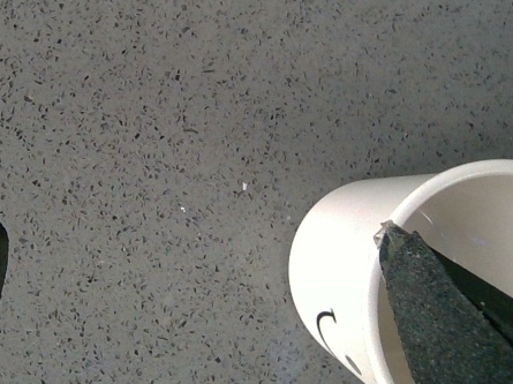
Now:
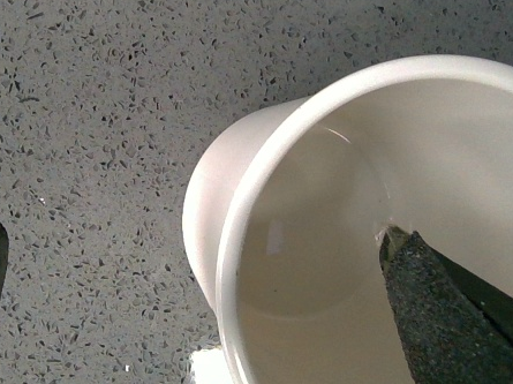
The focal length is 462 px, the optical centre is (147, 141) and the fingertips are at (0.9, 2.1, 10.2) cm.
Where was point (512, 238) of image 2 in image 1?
out of view
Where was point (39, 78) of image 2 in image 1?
[201, 117]
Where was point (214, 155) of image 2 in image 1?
[331, 207]
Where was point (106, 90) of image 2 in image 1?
[249, 137]
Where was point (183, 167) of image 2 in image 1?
[295, 210]
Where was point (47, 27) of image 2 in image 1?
[216, 81]
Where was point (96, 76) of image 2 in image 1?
[244, 125]
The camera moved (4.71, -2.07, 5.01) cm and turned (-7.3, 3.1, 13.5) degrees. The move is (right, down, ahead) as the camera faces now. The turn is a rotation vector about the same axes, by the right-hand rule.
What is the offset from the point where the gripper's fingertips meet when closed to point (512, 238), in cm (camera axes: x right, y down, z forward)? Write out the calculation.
Match in image 1: out of view, so can't triangulate
Depth ≈ 12.6 cm
Right of the camera ≈ 10.1 cm
Down from the camera ≈ 2.7 cm
From the fingertips = (right, down, depth) - fingertips = (10.1, 2.7, 12.6) - (0.9, 2.1, 10.2) = (9.2, 0.6, 2.4) cm
Is that point where the fingertips would close? no
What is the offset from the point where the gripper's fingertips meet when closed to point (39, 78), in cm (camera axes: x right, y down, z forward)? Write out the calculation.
Match in image 1: (201, 117)
Lens distortion: small
Without the rotation = (201, 117) rotated by (7.3, -3.1, -13.5) degrees = (163, 49)
Disparity in x = 163 - 39 = 124 px
Pixels from centre = 163 - 147 = 16 px
Depth = (focal length * move right - pixels from centre * move ahead) / disparity = (462 * 4.71 - 16 * 5.01) / 124 = (2176.02 - 80.16) / 124 = 2095.86 / 124 = 16.9 cm
Right of the camera = (x - centre x) * depth / focal length = (39 - 147) * 16.9 / 462 = -4.0 cm
Down from the camera = (y - centre y) * depth / focal length = (78 - 141) * 16.9 / 462 = -2.3 cm
From the fingertips = (right, down, depth) - fingertips = (-4.0, -2.3, 16.9) - (0.9, 2.1, 10.2) = (-4.9, -4.4, 6.7) cm
Is that point where the fingertips would close? no
